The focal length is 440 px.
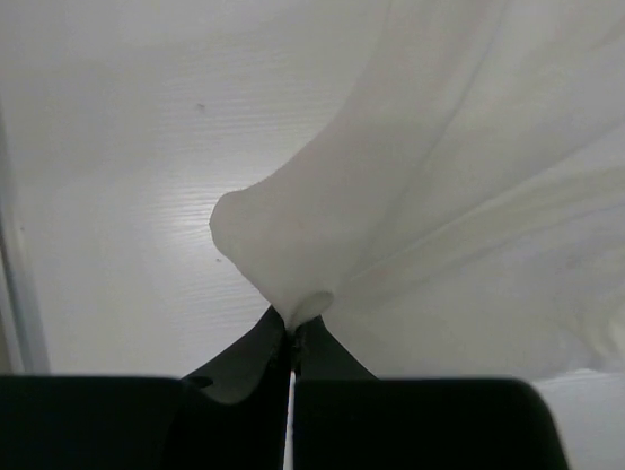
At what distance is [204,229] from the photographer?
0.346 metres

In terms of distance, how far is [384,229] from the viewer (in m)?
0.328

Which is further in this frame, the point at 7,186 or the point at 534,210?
the point at 7,186

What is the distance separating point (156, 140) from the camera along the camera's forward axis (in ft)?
1.125

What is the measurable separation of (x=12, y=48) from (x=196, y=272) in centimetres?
22.4

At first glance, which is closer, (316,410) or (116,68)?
(316,410)

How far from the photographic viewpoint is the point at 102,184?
34.7 cm

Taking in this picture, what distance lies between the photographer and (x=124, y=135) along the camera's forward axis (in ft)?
1.127

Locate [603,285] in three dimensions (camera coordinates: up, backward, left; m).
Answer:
(-0.036, -0.318, -0.211)

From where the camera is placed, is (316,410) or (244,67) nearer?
(316,410)

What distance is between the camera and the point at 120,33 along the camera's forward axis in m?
0.339

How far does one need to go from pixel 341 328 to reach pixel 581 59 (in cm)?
25.8

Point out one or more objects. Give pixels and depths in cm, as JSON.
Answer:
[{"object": "clothes", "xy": [460, 196], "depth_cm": 31.5}]

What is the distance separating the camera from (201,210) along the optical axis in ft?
1.133

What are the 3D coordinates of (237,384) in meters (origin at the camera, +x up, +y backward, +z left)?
(-0.024, -0.071, 0.012)

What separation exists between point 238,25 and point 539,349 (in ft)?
1.092

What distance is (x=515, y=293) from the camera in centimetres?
32.7

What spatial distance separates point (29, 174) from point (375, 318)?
29.3 centimetres
